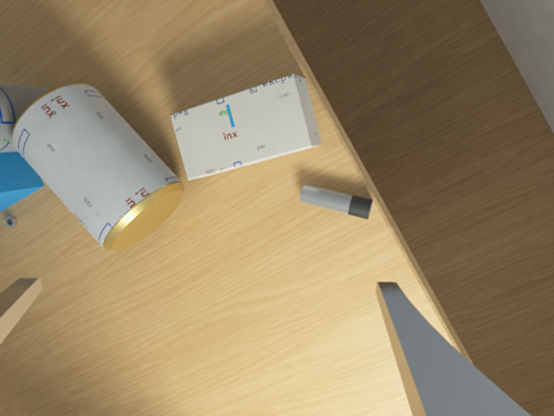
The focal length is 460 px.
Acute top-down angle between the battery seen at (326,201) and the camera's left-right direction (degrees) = 11°
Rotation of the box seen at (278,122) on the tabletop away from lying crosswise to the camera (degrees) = 15°
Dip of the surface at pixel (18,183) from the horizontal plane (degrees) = 90°
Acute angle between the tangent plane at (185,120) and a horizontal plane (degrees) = 0°
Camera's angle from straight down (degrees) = 20°
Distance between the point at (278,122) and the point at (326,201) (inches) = 2.5 in
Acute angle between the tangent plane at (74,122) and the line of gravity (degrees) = 48°
